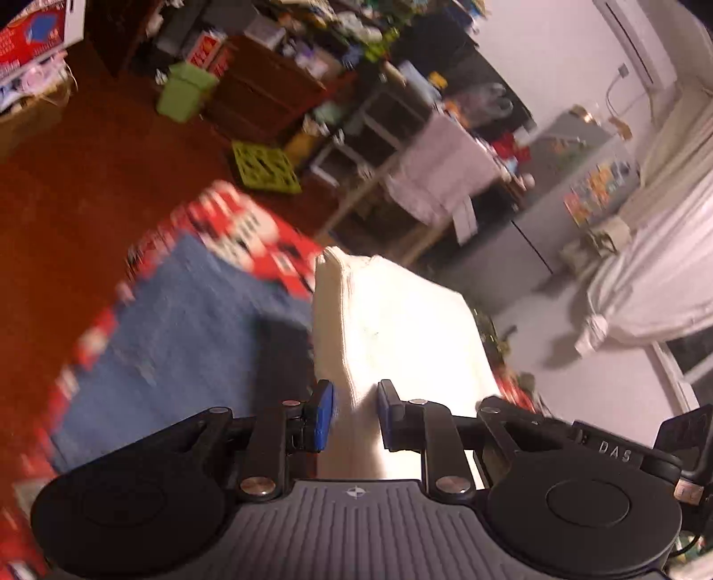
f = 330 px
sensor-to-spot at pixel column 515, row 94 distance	148 cm
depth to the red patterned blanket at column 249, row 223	40 cm
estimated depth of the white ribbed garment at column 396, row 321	20 cm
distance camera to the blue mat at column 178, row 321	23 cm
